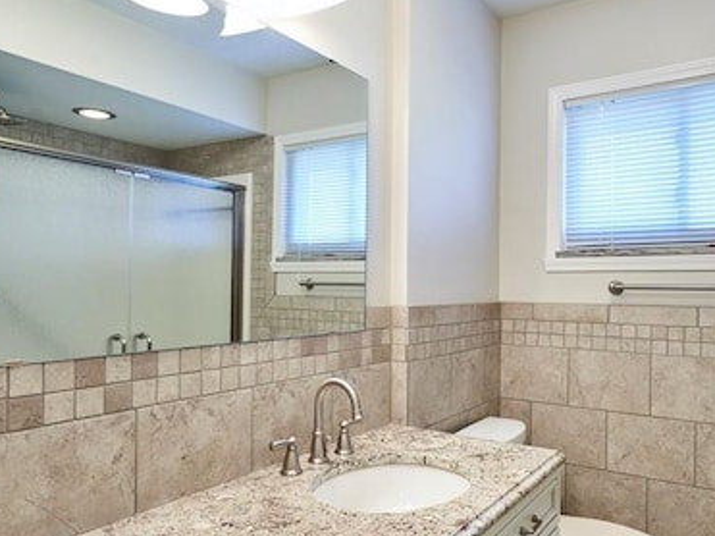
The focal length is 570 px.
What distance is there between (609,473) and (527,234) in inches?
41.4

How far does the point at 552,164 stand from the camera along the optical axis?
2.44 metres

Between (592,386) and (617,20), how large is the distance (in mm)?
1510

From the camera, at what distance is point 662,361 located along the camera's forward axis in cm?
216

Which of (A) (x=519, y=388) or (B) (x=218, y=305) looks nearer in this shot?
(B) (x=218, y=305)

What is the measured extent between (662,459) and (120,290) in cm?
205

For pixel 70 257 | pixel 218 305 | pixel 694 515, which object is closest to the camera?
pixel 70 257

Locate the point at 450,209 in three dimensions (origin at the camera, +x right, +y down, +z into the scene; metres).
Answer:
(0.36, -0.22, 2.17)

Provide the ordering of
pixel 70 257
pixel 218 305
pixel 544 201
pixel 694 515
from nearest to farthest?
pixel 70 257 → pixel 218 305 → pixel 694 515 → pixel 544 201

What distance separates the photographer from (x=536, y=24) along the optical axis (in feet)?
8.24

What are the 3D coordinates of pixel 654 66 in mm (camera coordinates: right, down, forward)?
(1176, -796, 2225)

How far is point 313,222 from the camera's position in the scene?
1654 mm

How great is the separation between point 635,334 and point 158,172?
1875 mm

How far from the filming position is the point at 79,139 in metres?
1.11

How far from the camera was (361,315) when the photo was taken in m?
1.79

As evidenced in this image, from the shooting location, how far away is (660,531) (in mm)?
2132

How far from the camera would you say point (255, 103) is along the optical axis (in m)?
1.48

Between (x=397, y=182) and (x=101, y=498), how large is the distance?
1.28 m

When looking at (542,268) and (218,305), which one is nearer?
(218,305)

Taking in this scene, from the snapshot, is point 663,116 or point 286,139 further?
point 663,116

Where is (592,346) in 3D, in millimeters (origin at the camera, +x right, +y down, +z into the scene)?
(976, 324, 2310)

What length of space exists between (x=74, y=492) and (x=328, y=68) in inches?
49.7

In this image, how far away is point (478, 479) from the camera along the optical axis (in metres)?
1.37
